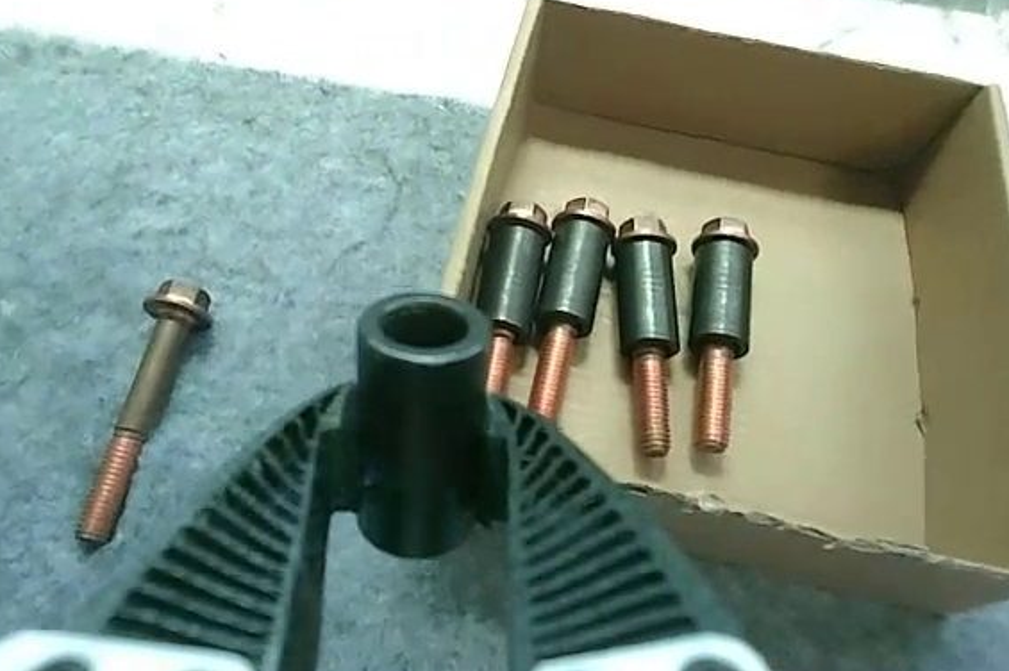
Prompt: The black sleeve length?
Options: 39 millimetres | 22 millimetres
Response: 39 millimetres

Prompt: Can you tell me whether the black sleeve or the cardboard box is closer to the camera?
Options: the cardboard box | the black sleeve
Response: the black sleeve

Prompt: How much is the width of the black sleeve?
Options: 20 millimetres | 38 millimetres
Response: 20 millimetres

